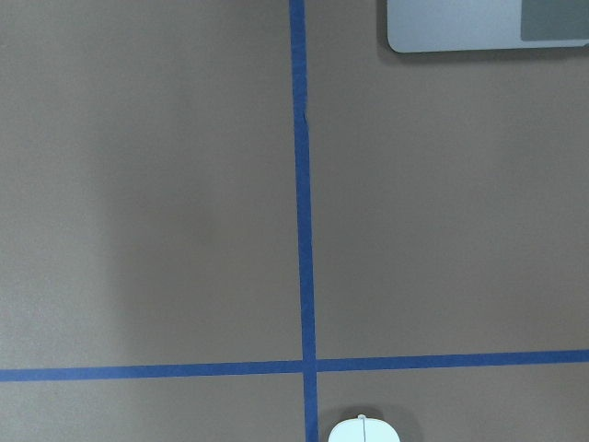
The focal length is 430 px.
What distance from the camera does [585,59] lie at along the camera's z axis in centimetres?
28.2

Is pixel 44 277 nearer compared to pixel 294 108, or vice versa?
pixel 294 108

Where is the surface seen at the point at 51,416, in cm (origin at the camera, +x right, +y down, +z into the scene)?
(-18.9, 15.1, 33.1)

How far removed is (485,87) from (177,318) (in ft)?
0.887

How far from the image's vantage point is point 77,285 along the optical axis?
31.3 cm

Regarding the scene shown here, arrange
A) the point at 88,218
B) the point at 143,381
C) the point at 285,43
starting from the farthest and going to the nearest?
the point at 143,381, the point at 88,218, the point at 285,43

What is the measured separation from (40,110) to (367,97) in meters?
0.223

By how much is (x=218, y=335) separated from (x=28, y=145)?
0.189 metres

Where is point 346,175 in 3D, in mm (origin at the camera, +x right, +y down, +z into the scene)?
(36, -33, 297)

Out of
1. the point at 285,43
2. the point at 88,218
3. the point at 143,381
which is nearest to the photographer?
the point at 285,43

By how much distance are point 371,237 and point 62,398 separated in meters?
0.267

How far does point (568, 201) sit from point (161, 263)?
292 mm

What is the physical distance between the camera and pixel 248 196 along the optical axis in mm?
300

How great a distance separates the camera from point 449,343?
1.040 feet

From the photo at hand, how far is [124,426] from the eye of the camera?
1.087 feet

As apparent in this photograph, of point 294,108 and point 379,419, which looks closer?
point 294,108

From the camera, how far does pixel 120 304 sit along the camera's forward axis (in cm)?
31.5

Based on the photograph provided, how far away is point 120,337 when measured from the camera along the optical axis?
1.048 feet

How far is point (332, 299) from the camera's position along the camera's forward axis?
1.025 feet

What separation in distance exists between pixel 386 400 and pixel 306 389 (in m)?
0.061

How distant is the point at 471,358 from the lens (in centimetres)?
31.9

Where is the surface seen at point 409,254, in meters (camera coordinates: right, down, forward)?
(0.082, 0.023, 0.306)

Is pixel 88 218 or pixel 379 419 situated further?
pixel 379 419
